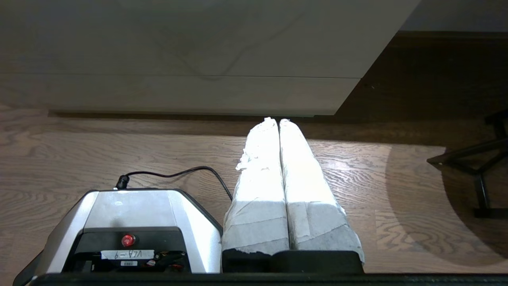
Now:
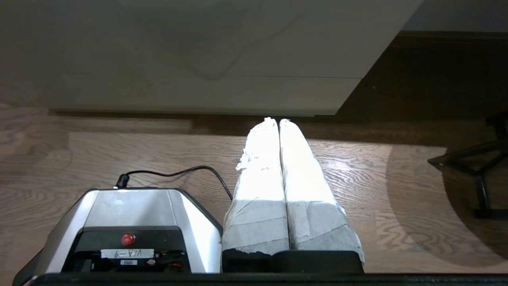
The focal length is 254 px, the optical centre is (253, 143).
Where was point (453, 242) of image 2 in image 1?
[453, 241]
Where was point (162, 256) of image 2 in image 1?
[162, 257]
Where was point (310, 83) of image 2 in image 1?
[309, 83]
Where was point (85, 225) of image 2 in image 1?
[85, 226]
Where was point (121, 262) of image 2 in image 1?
[121, 263]
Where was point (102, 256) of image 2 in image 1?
[102, 257]
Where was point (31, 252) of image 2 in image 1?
[31, 253]
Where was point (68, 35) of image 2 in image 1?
[67, 36]
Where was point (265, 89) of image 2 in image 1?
[265, 90]
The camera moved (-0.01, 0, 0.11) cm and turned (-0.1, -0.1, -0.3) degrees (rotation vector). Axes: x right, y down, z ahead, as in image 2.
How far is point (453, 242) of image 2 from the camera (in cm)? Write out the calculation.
In image 1: (453, 241)
Lens distortion: small
Without the rotation = (453, 241) rotated by (0.1, 0.1, 0.3) degrees = (453, 242)
Disparity in x = 453 - 453 = 0 px, too small to triangulate
Depth by eye ≈ 85.9 cm
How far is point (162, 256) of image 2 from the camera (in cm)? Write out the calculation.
In image 1: (162, 257)
Lens distortion: small
Without the rotation = (162, 257) rotated by (0.1, 0.1, 0.3) degrees = (162, 256)
Disparity in x = 162 - 162 = 0 px, too small to triangulate
Depth by eye ≈ 61.7 cm
